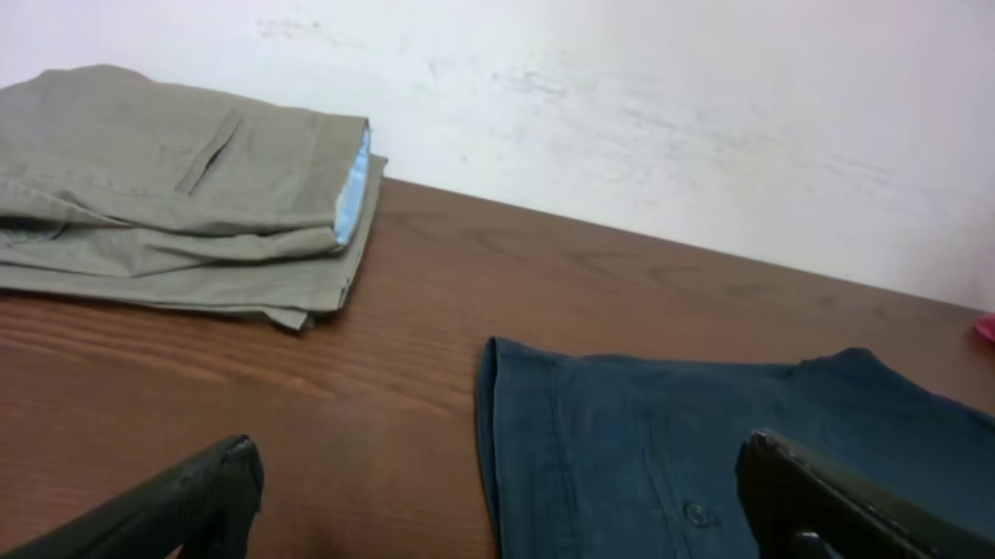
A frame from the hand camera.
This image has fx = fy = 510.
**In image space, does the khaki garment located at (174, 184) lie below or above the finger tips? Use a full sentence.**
The khaki garment located at (174, 184) appears above the finger tips in the picture.

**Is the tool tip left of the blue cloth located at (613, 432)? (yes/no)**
Yes

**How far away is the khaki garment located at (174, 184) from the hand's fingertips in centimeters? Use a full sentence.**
The straight-line distance between the gripper tips and the khaki garment located at (174, 184) is 40.8 centimeters.

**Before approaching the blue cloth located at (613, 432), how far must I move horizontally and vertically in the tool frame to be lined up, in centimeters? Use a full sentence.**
The alignment correction needed for the blue cloth located at (613, 432) in the tool frame is 7.5 centimeters to the right and 16.7 centimeters down.

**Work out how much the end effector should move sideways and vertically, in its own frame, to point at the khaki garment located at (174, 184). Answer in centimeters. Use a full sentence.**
The alignment correction needed for the khaki garment located at (174, 184) in the tool frame is 25.7 centimeters to the left and 3.3 centimeters down.

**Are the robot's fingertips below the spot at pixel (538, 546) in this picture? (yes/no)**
No.

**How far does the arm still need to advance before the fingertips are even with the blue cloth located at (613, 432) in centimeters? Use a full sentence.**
The approach-axis offset between the TCP and the blue cloth located at (613, 432) is 18.6 centimeters.

